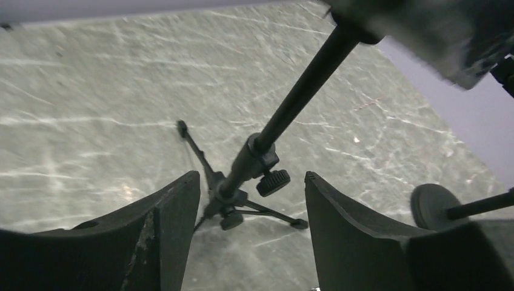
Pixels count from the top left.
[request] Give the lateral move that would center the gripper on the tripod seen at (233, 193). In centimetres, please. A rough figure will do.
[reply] 2 centimetres left.
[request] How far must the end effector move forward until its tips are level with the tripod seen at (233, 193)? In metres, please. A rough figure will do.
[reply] Looks like 0.03 metres.
